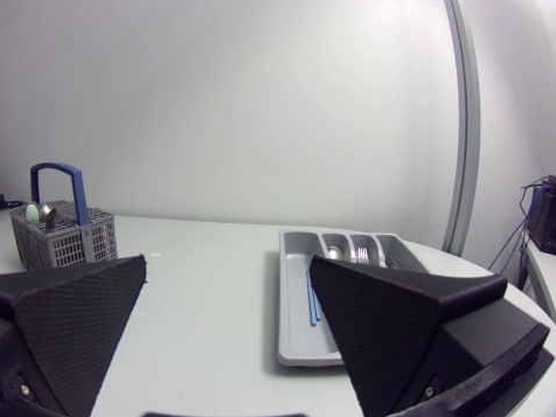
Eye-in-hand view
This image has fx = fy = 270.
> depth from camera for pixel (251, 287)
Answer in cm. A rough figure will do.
around 45 cm
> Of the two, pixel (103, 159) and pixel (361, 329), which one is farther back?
pixel (103, 159)
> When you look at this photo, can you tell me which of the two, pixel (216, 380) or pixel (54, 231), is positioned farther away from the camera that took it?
pixel (54, 231)
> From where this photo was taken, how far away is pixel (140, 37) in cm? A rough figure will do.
around 64 cm
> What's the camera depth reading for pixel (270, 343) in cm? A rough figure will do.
around 32 cm
